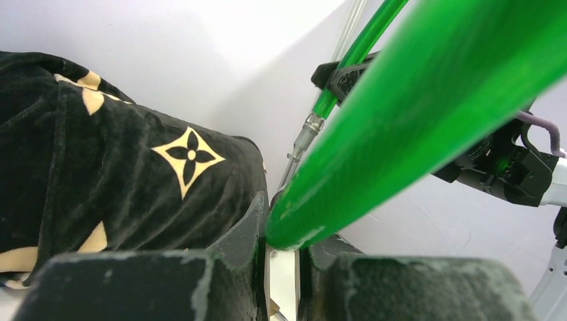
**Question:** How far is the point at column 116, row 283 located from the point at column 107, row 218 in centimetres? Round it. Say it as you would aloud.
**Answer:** Forty-nine centimetres.

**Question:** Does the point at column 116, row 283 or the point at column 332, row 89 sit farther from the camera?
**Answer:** The point at column 332, row 89.

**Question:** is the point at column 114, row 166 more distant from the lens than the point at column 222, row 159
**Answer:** No.

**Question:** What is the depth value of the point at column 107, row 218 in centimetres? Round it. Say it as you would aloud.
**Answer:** Forty-four centimetres.

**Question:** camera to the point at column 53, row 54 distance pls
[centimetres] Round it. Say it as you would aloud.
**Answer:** Fifty-one centimetres.

